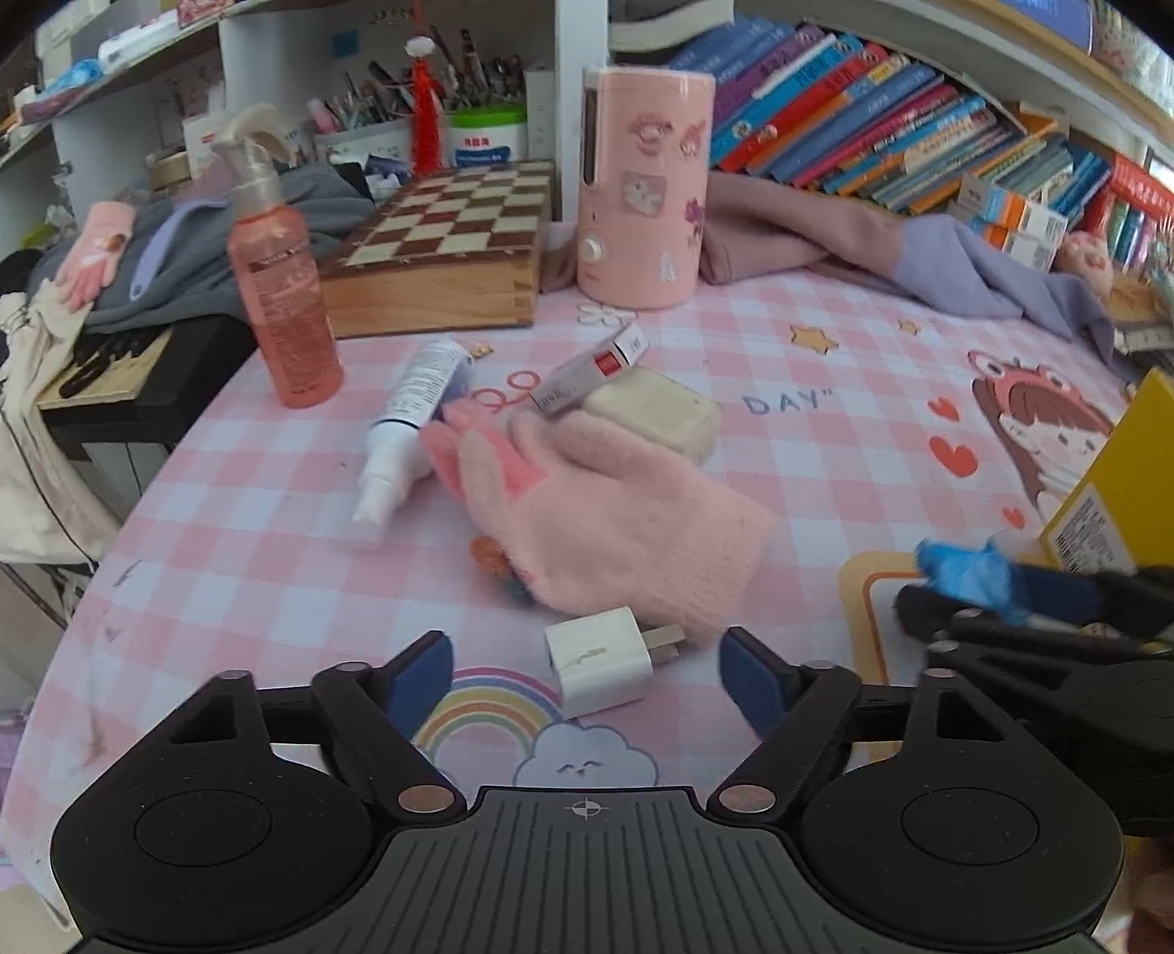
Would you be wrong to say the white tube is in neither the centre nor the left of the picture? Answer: yes
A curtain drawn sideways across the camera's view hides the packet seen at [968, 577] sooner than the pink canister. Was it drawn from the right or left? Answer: right
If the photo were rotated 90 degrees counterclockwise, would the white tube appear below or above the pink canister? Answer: below
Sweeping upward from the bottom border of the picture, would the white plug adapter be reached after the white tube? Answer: no
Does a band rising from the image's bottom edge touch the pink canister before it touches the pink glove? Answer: no
